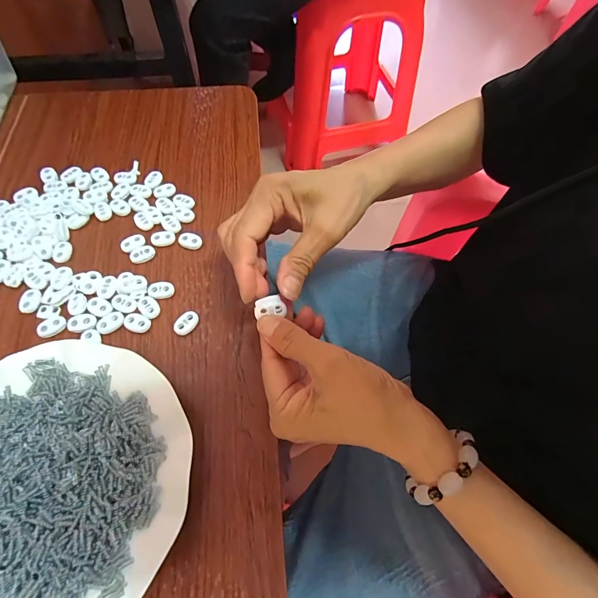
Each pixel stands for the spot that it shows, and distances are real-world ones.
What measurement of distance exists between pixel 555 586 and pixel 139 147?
1.675 feet

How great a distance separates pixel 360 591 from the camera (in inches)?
12.46

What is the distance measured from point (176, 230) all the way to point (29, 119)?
10.20 inches

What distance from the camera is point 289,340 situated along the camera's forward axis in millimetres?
222

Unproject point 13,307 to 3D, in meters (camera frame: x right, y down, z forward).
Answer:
(-0.250, 0.008, 0.307)

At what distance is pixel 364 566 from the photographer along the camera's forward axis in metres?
0.327

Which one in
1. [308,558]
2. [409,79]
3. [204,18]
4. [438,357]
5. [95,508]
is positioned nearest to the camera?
[95,508]

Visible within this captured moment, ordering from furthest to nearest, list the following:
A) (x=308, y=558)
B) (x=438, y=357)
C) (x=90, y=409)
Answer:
1. (x=438, y=357)
2. (x=308, y=558)
3. (x=90, y=409)

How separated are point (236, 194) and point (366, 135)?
2.543 feet

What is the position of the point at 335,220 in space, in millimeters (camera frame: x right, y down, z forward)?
(26, -56, 249)

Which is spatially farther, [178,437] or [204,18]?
[204,18]

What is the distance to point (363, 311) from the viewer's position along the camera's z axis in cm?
45.1

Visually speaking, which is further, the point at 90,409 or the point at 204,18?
the point at 204,18

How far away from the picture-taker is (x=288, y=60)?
1.046 meters

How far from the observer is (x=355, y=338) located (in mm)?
436

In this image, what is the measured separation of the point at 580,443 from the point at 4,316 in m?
0.525

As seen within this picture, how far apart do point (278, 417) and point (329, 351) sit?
2.06 inches

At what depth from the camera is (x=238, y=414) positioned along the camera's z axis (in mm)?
267

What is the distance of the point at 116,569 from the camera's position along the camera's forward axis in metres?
0.210

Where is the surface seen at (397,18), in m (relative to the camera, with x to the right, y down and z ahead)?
(0.226, -0.643, 0.805)

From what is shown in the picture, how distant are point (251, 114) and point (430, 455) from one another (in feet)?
1.363

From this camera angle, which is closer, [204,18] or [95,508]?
[95,508]

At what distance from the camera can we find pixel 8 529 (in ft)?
0.701
